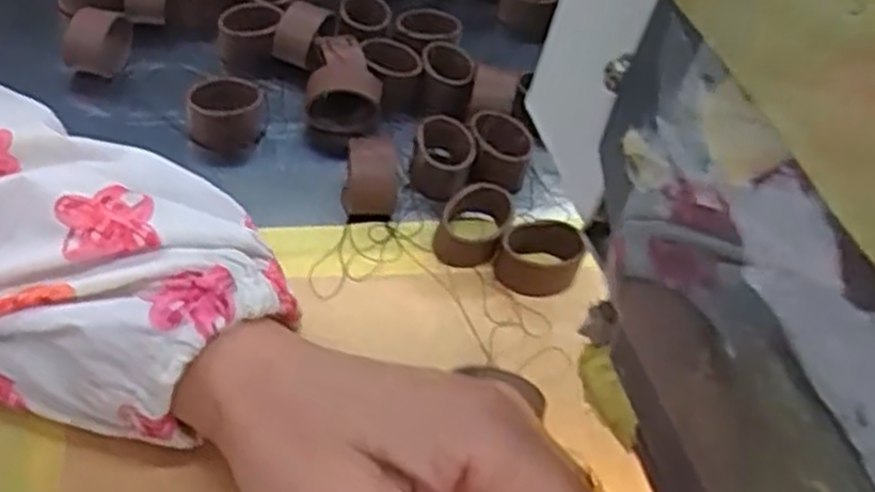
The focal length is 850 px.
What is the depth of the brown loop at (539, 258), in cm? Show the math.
Endpoints: (494, 258), (583, 258)
True span ≈ 3.4 cm
Span in the image = 583 - 494 = 89 px
Distance = focal length × true span / span in the image = 850 × 3.4 / 89 = 32.5 cm
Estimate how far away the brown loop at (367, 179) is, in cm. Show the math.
Endpoints: (378, 136), (365, 221)
True span ≈ 3.4 cm
Span in the image = √((378 - 365)² + (221 - 136)²) = 86 px
Distance = focal length × true span / span in the image = 850 × 3.4 / 86 = 33.6 cm
